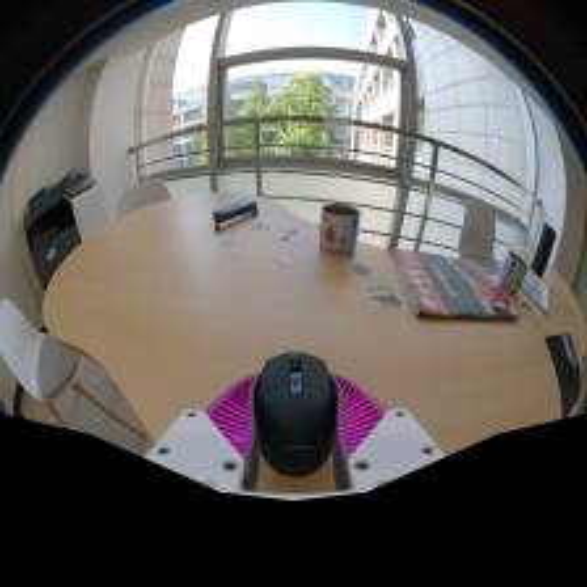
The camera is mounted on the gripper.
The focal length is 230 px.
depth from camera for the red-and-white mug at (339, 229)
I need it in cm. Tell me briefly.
The red-and-white mug at (339, 229) lies at roughly 39.2 cm from the camera.
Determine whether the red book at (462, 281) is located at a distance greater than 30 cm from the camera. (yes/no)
Yes
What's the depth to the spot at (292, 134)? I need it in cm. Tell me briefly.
The distance between the lens and the spot at (292, 134) is 137.9 cm.
